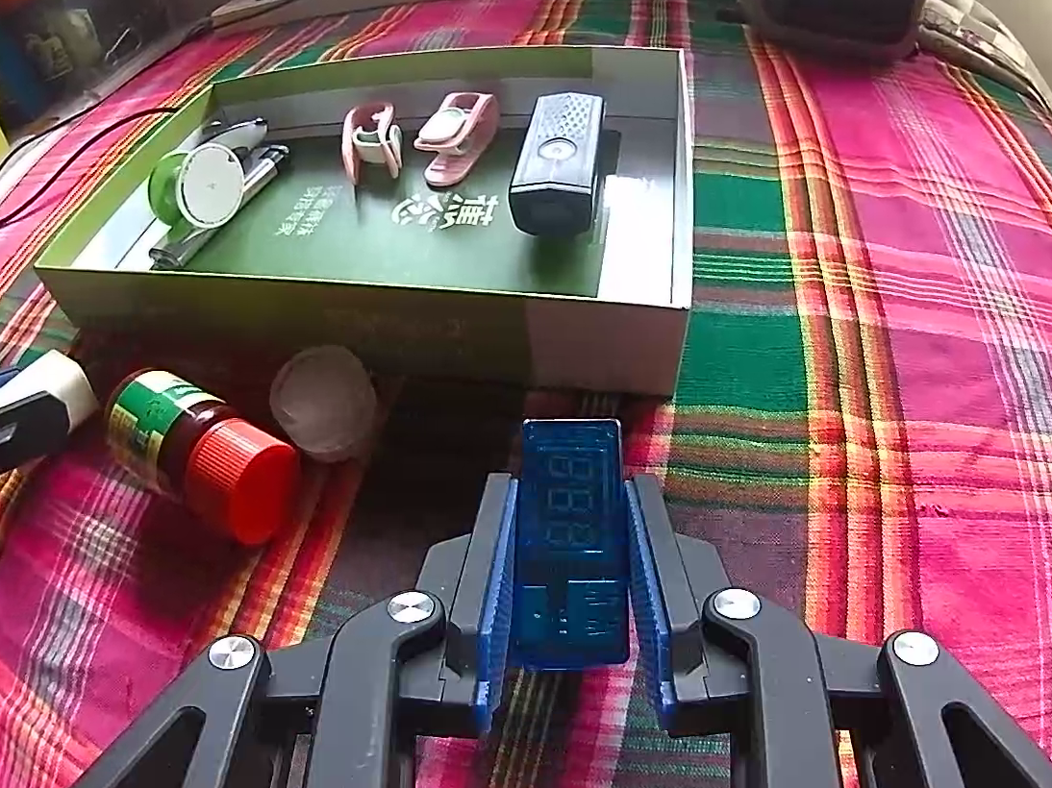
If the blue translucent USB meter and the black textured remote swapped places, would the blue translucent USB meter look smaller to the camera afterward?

yes

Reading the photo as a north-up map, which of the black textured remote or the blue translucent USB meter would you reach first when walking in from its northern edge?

the black textured remote

